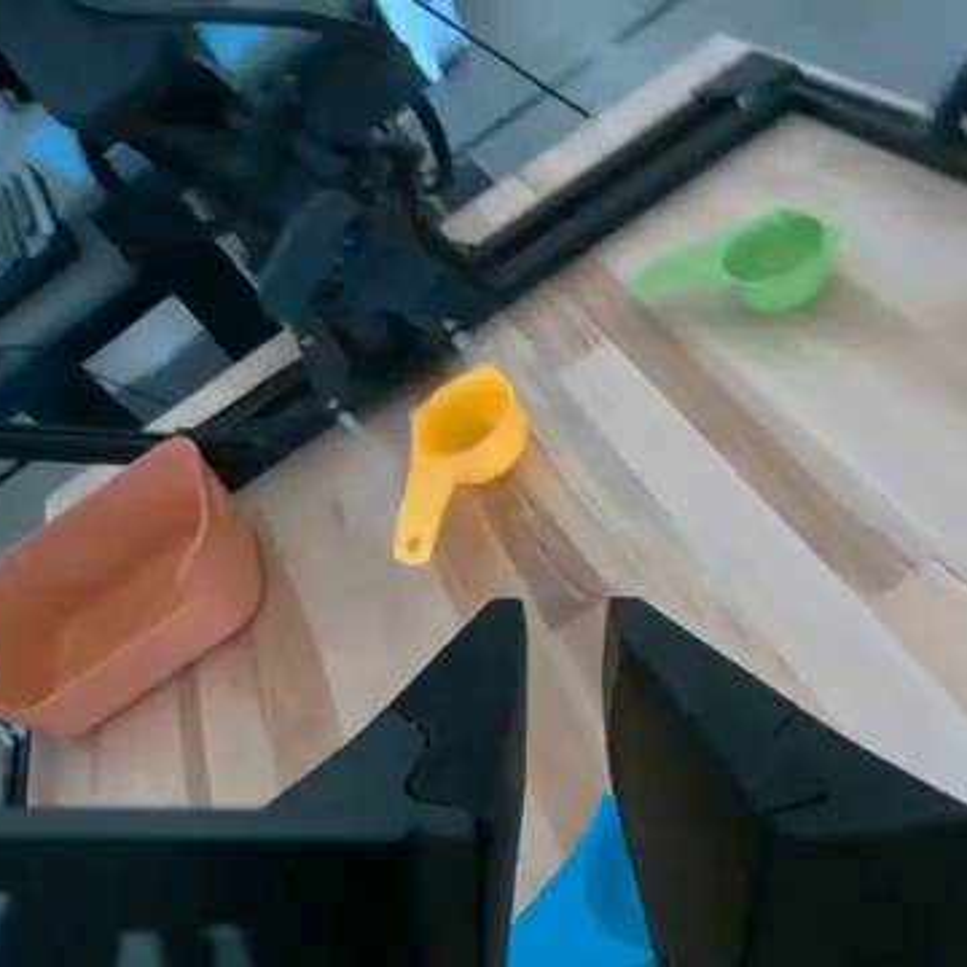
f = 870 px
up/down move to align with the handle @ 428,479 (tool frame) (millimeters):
down 129
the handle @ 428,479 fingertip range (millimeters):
439
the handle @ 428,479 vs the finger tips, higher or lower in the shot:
higher
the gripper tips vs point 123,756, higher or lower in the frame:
higher
